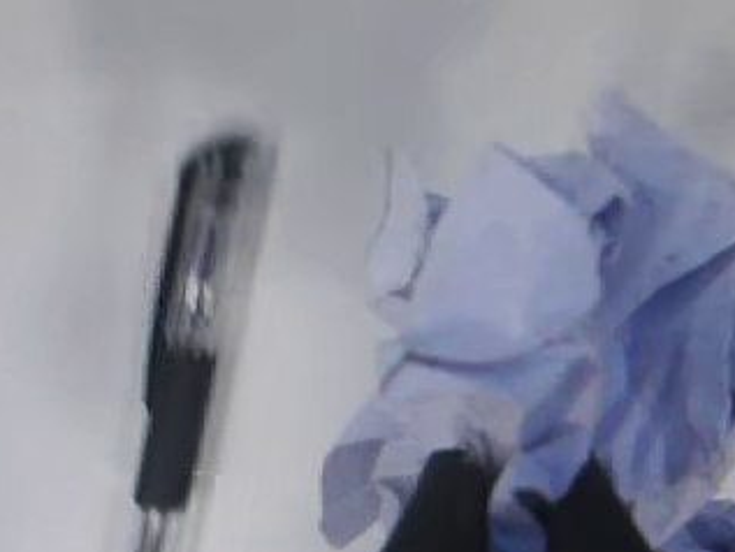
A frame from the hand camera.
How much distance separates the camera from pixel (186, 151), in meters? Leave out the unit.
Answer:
0.220
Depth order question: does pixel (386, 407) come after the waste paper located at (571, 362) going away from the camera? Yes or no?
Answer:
yes
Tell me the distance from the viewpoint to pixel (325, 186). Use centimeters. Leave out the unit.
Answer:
21.6
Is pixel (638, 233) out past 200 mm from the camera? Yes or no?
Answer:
no
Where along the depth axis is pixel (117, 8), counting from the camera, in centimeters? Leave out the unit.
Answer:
21.9
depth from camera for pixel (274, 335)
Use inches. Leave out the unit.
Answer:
8.8
